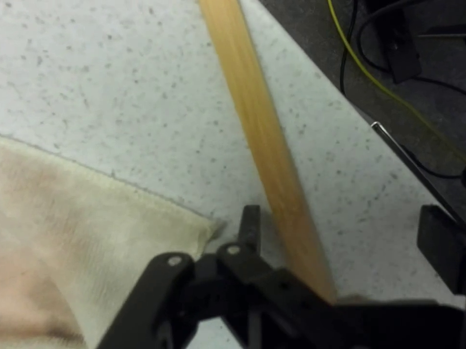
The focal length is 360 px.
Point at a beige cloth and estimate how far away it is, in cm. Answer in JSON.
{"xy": [71, 233], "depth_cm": 16.4}
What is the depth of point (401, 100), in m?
0.957
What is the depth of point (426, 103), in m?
0.971
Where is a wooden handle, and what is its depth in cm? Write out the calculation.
Position in the image: (267, 145)
Edge pixels: (252, 156), (286, 144)
Size in pixels = sqrt((286 - 252)^2 + (156 - 144)^2) = 36 px
Real size: about 1.6 cm
Distance = focal length * real size / size in pixels = 360 * 1.6 / 36 = 16.0 cm
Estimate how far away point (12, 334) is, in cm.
18.1
